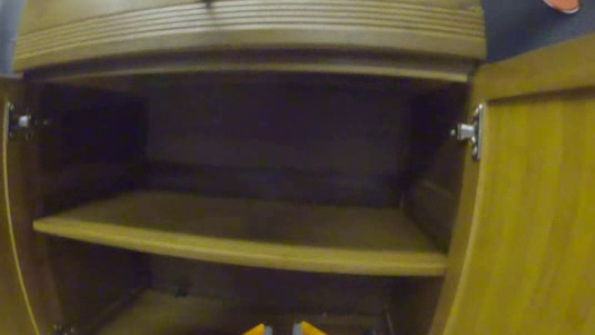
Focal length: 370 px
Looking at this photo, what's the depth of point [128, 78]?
approx. 399 millimetres
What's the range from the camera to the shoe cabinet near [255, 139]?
approx. 575 millimetres
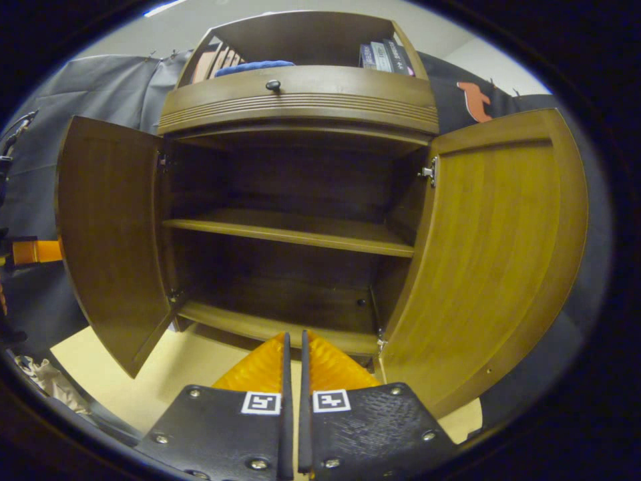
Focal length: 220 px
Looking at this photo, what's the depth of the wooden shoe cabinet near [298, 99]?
approx. 268 millimetres
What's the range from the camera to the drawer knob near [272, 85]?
approx. 250 millimetres
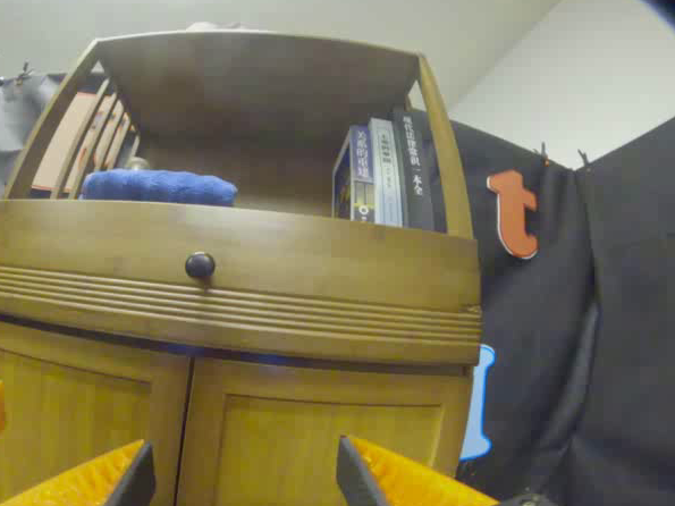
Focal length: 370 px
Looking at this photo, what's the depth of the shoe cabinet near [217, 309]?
approx. 270 millimetres
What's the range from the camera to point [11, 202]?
approx. 257 millimetres
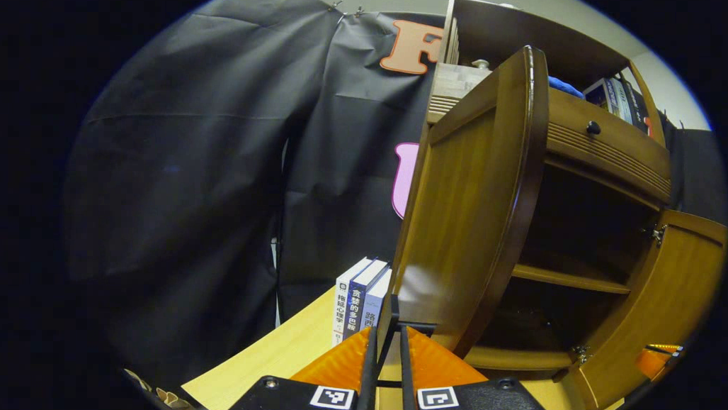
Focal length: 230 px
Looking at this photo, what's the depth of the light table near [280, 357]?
approx. 396 millimetres
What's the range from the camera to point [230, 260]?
approx. 529 millimetres
